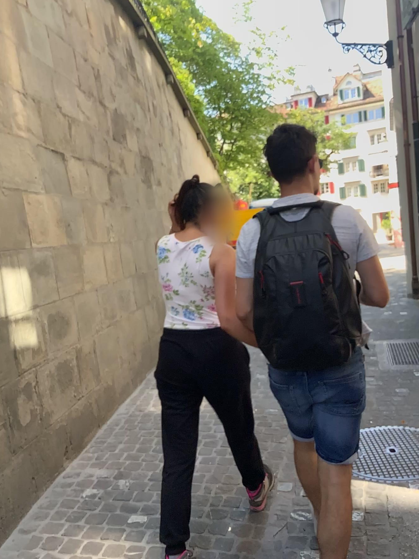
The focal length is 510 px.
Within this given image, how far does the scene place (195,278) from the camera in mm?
2049

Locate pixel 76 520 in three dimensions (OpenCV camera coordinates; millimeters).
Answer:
(-673, 1218, 2561)

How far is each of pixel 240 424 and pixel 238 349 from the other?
15.2 inches

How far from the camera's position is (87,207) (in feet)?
13.3

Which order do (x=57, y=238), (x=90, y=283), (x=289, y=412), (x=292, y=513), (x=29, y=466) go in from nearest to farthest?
(x=289, y=412) → (x=292, y=513) → (x=29, y=466) → (x=57, y=238) → (x=90, y=283)

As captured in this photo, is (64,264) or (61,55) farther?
(61,55)

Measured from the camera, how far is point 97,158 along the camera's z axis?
444 cm

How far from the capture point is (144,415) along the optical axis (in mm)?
3966

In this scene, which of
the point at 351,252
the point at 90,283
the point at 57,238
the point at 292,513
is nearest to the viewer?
the point at 351,252

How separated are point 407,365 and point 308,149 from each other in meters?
3.33

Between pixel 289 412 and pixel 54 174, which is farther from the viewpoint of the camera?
pixel 54 174

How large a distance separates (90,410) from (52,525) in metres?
1.17

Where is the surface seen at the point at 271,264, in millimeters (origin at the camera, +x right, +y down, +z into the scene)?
(198, -48, 1618)

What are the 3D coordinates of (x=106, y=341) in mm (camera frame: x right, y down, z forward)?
(-857, 521, 4221)

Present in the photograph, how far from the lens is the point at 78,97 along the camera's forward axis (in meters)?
4.22

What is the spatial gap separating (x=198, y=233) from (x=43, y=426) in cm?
162

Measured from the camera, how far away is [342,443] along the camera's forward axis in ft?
5.74

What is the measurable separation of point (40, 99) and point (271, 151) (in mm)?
2279

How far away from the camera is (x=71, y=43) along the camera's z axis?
14.0 ft

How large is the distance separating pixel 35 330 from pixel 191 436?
1.34 metres

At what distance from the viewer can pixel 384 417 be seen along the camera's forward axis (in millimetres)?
3657

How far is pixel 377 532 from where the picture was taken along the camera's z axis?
7.43ft
